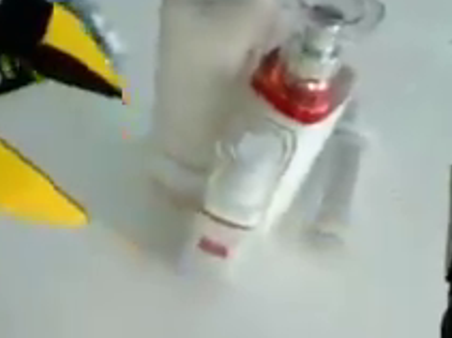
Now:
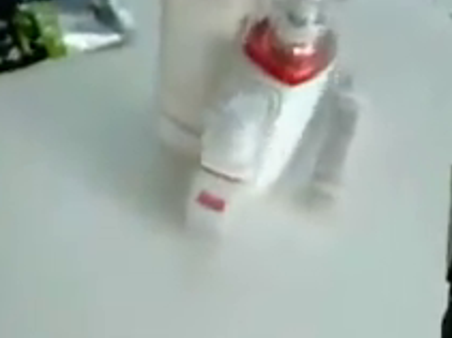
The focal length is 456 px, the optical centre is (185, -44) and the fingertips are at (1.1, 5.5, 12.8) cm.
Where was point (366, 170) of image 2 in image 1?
[372, 209]
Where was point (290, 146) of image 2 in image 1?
[296, 184]
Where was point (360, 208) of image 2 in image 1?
[368, 249]
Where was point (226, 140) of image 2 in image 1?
[234, 182]
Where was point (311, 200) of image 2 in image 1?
[317, 241]
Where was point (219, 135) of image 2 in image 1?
[227, 178]
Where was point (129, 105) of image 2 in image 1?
[121, 139]
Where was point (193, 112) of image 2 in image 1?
[196, 149]
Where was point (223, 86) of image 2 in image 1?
[230, 123]
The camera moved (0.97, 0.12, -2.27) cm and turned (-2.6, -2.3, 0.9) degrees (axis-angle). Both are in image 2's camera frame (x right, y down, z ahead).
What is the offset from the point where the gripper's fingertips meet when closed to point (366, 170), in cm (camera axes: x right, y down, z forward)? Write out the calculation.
In image 1: (372, 209)
Lens distortion: too large to triangulate
Depth by eye ≈ 27.9 cm
Right of the camera ≈ 12.8 cm
Down from the camera ≈ 15.2 cm
Offset = (right, down, depth) − fingertips = (12.8, 15.2, 27.9) − (1.1, 5.5, 12.8) = (11.7, 9.7, 15.1) cm
Is that point where the fingertips would close? no
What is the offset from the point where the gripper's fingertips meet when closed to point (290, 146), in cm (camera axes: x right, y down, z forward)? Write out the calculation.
In image 1: (296, 184)
Lens distortion: too large to triangulate
Depth by eye ≈ 23.4 cm
Right of the camera ≈ 5.9 cm
Down from the camera ≈ 10.6 cm
Offset = (right, down, depth) − fingertips = (5.9, 10.6, 23.4) − (1.1, 5.5, 12.8) = (4.8, 5.1, 10.6) cm
Is that point where the fingertips would close? no
